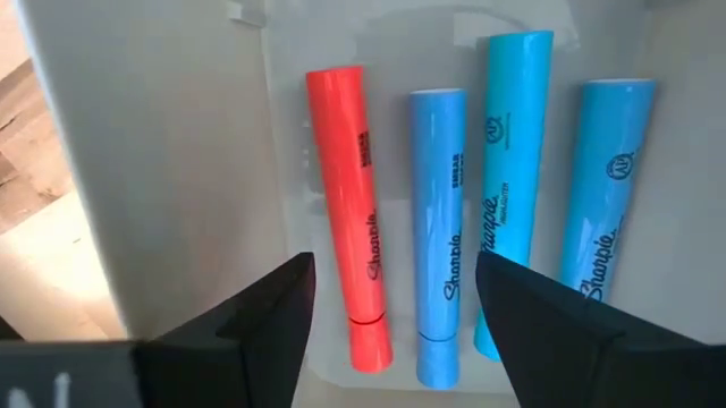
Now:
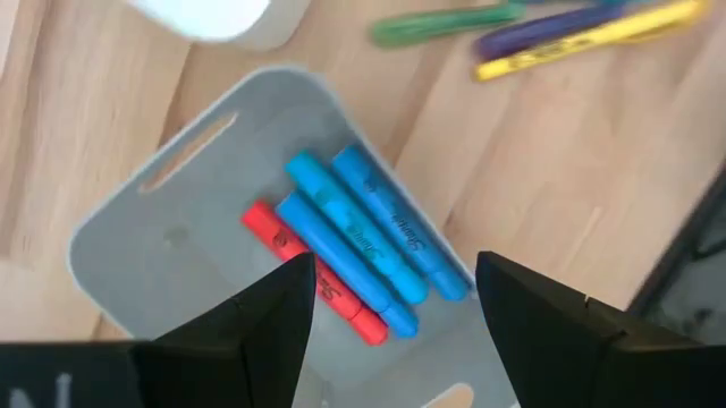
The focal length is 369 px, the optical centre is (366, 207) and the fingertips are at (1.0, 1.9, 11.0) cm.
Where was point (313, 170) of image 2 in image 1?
[541, 77]
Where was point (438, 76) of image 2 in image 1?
out of view
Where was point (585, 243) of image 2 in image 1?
out of view
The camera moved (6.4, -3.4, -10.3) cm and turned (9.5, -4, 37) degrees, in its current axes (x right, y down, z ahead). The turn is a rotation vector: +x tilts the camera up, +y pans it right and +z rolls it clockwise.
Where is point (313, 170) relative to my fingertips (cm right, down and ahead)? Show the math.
Match in image 1: (541, 77)
Lens distortion: small
With the camera's turn undone = (541, 77) rotated by (-9.5, 4, -37) degrees = (467, 54)
Disparity in x = 467 - 313 = 154 px
Pixels from centre = 467 - 366 = 101 px
Depth = (focal length × move right - pixels from centre × move ahead) / disparity = (369 × 6.4 - 101 × (-10.3)) / 154 = (2361.6 - (-1040.3)) / 154 = 3401.9 / 154 = 22.1 cm
Right of the camera = (x - centre x) × depth / focal length = (313 - 366) × 22.1 / 369 = -3.2 cm
Down from the camera = (y - centre y) × depth / focal length = (170 - 207) × 22.1 / 369 = -2.2 cm
From the fingertips = (right, down, depth) - fingertips = (-3.2, -2.2, 22.1) - (1.0, 1.9, 11.0) = (-4.2, -4.1, 11.1) cm
Between the fingers? no
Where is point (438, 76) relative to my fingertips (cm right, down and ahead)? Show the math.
Match in image 1: out of view, so can't triangulate
Depth by eye ≈ 22.1 cm
Right of the camera = (x - centre x) × depth / focal length = (438 - 366) × 22.1 / 369 = 4.3 cm
Down from the camera = (y - centre y) × depth / focal length = (76 - 207) × 22.1 / 369 = -7.8 cm
From the fingertips = (right, down, depth) - fingertips = (4.3, -7.8, 22.1) - (1.0, 1.9, 11.0) = (3.3, -9.7, 11.1) cm
Between the fingers? no
